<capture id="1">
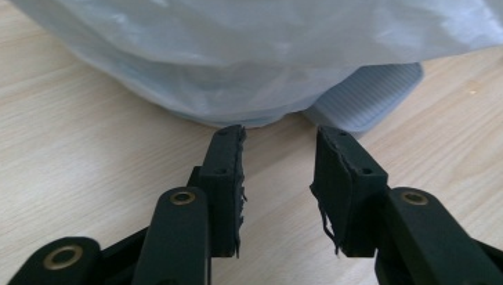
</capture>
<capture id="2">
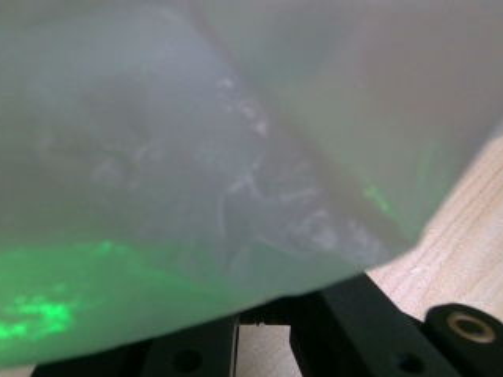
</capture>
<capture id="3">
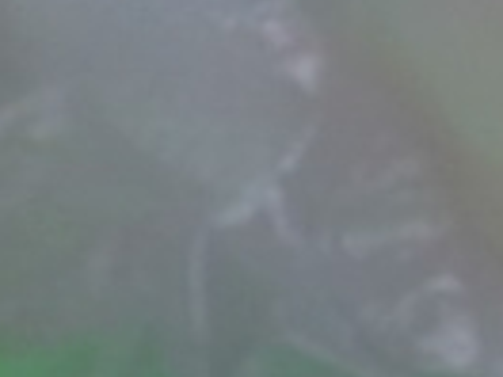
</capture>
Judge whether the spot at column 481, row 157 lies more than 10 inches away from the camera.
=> No
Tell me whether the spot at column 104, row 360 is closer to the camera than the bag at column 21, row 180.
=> Yes
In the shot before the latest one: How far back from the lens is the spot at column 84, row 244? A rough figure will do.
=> 3 inches.
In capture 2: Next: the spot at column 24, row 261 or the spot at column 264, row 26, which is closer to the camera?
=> the spot at column 24, row 261
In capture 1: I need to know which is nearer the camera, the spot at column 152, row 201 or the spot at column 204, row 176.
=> The spot at column 204, row 176 is closest.
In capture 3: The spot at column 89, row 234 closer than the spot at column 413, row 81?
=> Yes
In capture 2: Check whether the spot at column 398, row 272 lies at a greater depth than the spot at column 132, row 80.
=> No
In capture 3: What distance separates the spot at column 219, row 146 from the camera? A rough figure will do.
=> Close to 5 inches.
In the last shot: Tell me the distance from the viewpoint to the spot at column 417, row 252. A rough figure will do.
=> The camera is 4 inches from the spot at column 417, row 252.
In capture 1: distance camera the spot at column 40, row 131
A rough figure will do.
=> That's 6 inches.
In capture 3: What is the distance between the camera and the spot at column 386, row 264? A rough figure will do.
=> Approximately 4 inches.
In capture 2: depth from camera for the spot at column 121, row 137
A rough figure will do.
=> I'd say 5 inches.
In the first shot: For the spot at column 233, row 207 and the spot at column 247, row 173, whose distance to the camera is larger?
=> That would be the spot at column 247, row 173.
